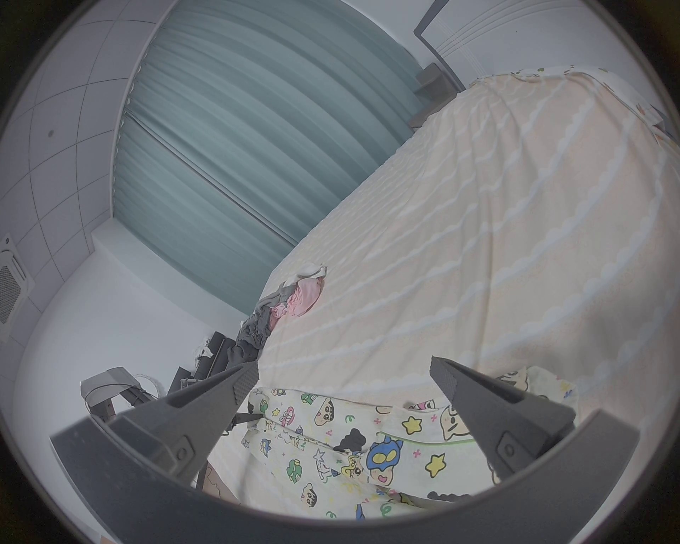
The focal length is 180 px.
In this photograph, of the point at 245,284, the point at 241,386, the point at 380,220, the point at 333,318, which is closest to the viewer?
the point at 241,386

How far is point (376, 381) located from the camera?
246mm

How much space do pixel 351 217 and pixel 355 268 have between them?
37.9 cm

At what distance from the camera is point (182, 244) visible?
5.850ft

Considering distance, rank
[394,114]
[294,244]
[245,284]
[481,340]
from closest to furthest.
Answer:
[481,340] → [394,114] → [294,244] → [245,284]

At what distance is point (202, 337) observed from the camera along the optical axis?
2.05m

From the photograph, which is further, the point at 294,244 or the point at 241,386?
the point at 294,244

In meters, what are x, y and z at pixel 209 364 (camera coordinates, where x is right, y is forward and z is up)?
(-1.644, 1.861, -1.162)

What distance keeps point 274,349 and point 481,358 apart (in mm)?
622

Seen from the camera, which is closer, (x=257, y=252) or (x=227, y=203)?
(x=227, y=203)

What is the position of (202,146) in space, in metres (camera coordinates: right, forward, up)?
(-1.145, 1.114, 1.053)

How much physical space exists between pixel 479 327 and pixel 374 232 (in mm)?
401

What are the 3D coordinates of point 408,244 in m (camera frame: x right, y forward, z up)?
(0.147, 0.376, 0.059)

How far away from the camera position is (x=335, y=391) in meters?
0.29

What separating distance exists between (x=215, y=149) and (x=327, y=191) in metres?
1.01

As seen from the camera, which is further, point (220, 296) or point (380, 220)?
point (220, 296)

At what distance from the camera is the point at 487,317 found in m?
0.17

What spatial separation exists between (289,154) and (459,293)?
1.44 metres

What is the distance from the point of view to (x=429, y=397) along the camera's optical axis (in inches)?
6.99

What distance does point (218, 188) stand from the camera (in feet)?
4.46

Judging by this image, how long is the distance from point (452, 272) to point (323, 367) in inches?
12.02

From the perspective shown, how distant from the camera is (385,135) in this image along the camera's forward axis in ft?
3.55

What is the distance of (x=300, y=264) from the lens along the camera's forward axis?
98.7 cm
